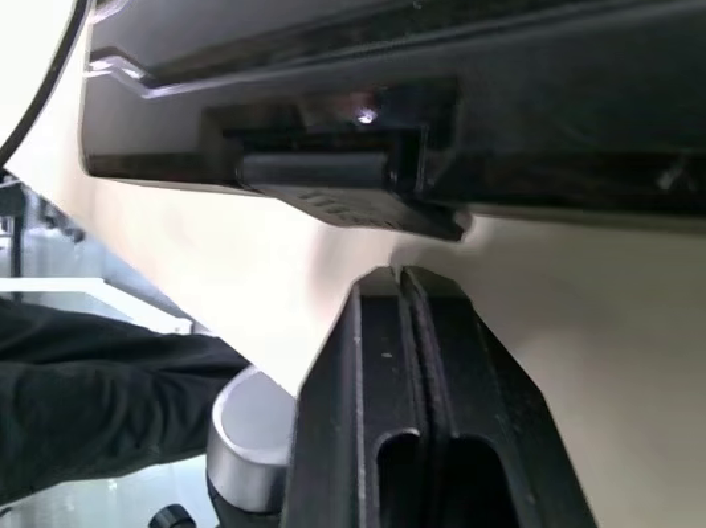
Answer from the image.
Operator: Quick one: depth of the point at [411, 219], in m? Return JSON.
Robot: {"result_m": 0.072}
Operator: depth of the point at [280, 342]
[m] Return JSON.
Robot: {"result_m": 0.126}
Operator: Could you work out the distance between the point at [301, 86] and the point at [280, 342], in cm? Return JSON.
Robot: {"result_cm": 7.4}
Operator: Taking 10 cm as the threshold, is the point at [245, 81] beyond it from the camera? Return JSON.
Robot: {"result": false}
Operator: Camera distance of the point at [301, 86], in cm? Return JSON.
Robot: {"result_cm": 6.6}
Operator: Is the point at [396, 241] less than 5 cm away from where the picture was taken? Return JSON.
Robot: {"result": false}
